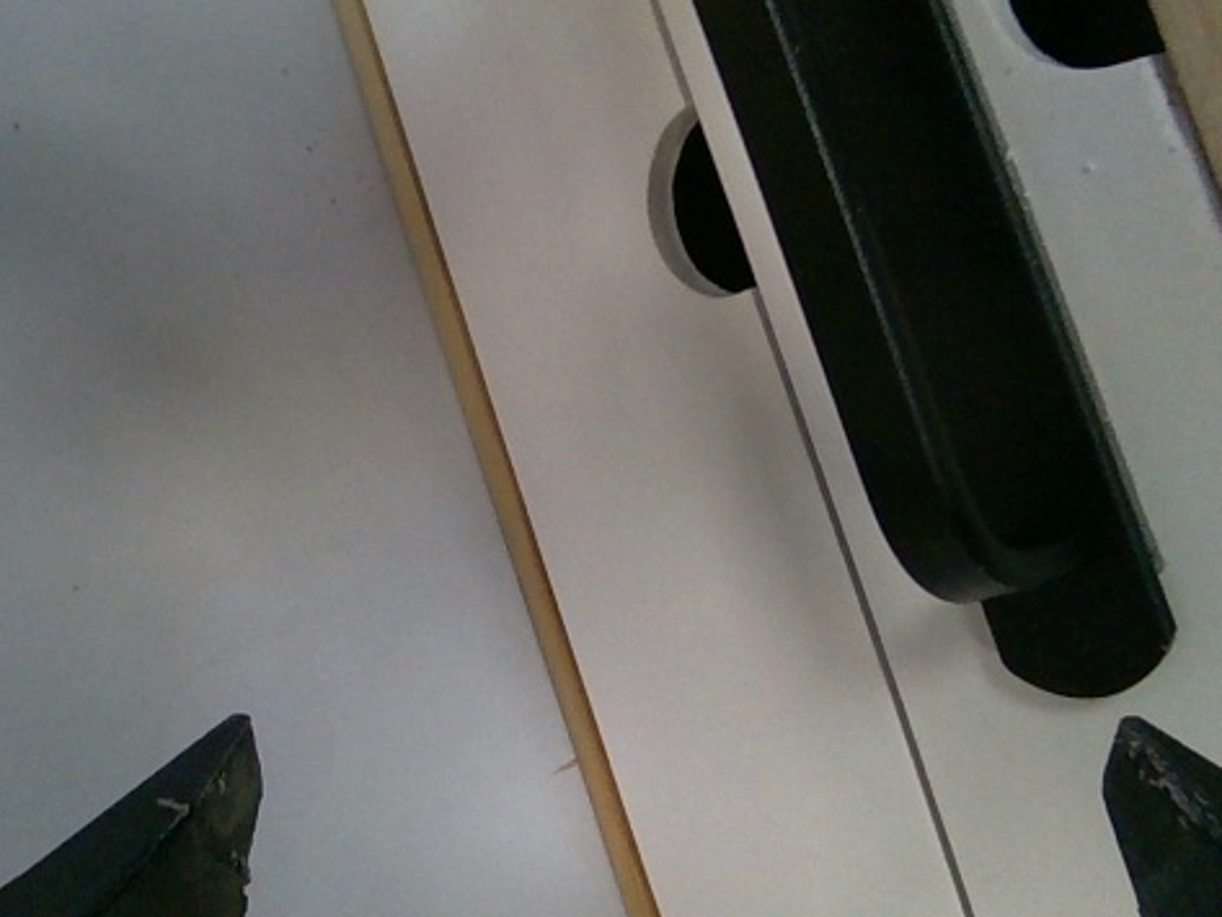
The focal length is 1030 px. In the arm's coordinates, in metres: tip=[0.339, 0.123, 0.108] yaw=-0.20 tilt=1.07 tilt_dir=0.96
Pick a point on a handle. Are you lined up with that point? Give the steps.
Handle: pixel (915, 293)
Where the gripper would land, going straight down: (158, 852)
Offset right in the picture ≈ 0.046 m
Offset up in the picture ≈ 0.070 m
Picture right, in the arm's axes = (cos(yaw), sin(yaw)) = (cos(-0.20), sin(-0.20)) = (0.980, -0.199)
Picture up, in the arm's axes = (-sin(yaw), cos(yaw)) = (0.199, 0.980)
Move = offset right × picture right + offset up × picture up = 0.046 × (0.980, -0.199) + 0.070 × (0.199, 0.980) = (0.059, 0.059) m
Goal = tip + move = (0.339, 0.123) + (0.059, 0.059) = (0.398, 0.182) m
Length of the move = √(0.059² + 0.059²) = 0.083 m
Lined up (within 0.02 m)? 0.083 ≥ 0.02, so no
